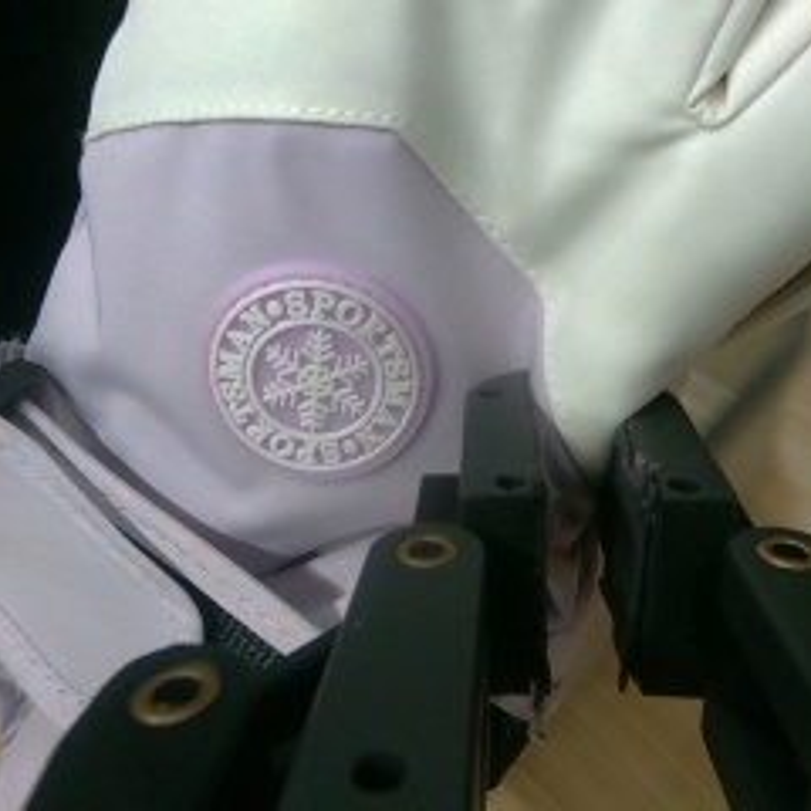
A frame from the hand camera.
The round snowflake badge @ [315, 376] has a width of 3 cm.
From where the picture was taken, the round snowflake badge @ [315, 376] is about 9 cm away.
